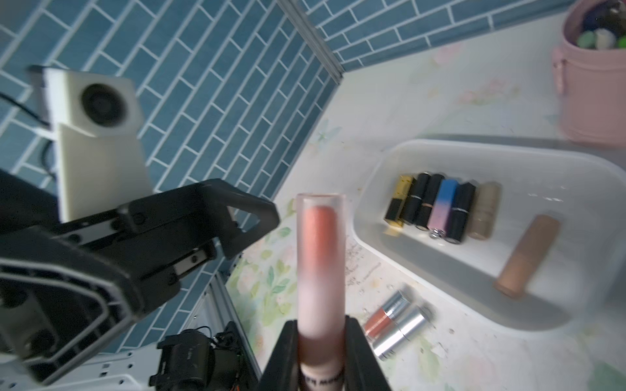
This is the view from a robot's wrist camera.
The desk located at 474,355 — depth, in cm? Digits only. 23.5
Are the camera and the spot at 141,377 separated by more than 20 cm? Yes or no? Yes
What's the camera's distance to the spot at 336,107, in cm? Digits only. 68.5
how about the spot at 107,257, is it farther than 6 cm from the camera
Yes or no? Yes
